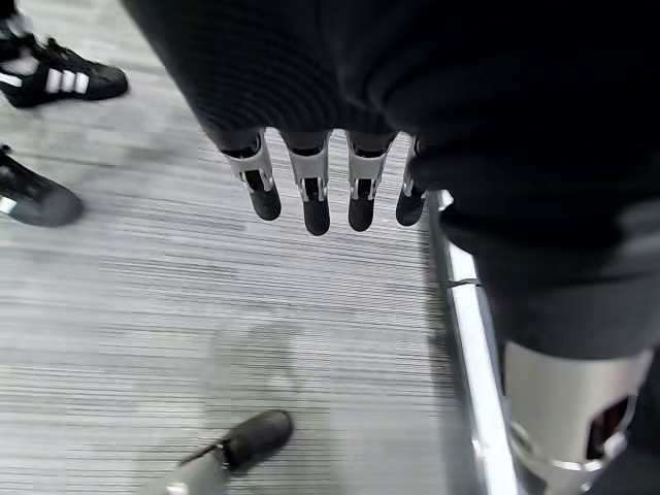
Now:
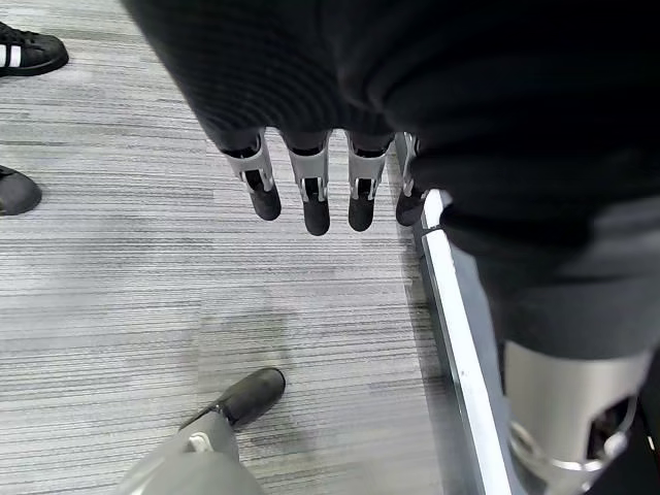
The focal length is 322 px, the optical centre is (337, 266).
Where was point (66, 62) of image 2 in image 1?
[125, 92]
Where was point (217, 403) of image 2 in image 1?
[219, 443]
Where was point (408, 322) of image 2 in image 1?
[428, 376]
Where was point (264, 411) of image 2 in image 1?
[267, 458]
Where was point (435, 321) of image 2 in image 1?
[457, 378]
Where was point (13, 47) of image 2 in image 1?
[80, 75]
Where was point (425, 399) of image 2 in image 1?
[440, 465]
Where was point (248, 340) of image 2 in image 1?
[259, 377]
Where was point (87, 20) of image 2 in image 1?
[150, 56]
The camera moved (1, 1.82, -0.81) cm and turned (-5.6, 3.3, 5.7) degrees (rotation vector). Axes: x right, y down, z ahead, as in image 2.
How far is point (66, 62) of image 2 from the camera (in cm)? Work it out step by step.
Same point in image 1: (125, 92)
Lens distortion: small
Corrected for the turn = (125, 92) rotated by (5.6, -3.3, -5.7) degrees = (64, 66)
Disparity in y = 66 − 62 = 4 px, too small to triangulate
Estimated depth ≈ 65.4 cm
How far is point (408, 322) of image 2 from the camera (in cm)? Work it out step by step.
Same point in image 1: (428, 376)
Lens distortion: small
Corrected for the turn = (428, 376) rotated by (5.6, -3.3, -5.7) degrees = (415, 332)
Disparity in y = 332 − 322 = 10 px
Pixels from centre = 332 − 266 = 66 px
Depth = (focal length × move down − pixels from centre × move ahead) / disparity = (322 × 1.82 − 66 × (-0.81)) / 10 = (586.04 − (-53.46)) / 10 = 639.5 / 10 = 64.0 cm
